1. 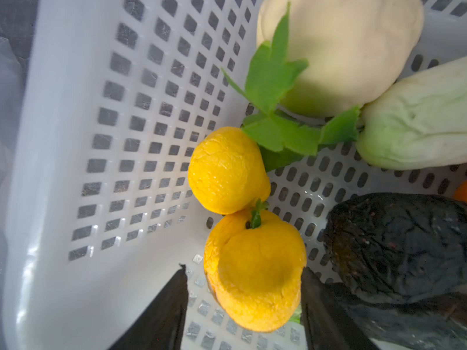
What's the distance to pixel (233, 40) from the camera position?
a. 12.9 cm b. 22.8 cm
a.
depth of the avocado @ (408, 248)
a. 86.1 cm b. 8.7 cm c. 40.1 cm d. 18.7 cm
b.
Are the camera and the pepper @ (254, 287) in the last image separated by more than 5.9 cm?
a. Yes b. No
a.
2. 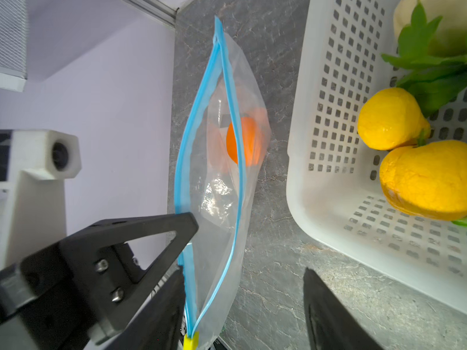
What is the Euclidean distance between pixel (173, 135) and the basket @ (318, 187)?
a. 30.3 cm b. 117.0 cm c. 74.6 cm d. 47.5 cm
d.
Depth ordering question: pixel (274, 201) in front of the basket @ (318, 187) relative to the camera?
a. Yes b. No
b.
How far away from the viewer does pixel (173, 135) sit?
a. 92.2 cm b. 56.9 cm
b.
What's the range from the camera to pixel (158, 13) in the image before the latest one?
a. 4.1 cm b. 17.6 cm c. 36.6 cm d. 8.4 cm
d.
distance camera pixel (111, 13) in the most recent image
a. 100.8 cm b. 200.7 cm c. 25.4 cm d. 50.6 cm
d.
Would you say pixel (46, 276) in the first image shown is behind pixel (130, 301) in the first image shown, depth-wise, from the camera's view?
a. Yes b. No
b.
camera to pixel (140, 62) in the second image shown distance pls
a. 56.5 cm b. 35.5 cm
a.
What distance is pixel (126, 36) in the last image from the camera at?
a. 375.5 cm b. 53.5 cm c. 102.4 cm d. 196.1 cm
b.
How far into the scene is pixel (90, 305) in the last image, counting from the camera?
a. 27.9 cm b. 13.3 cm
b.
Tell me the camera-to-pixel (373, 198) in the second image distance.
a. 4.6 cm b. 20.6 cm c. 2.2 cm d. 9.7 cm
b.
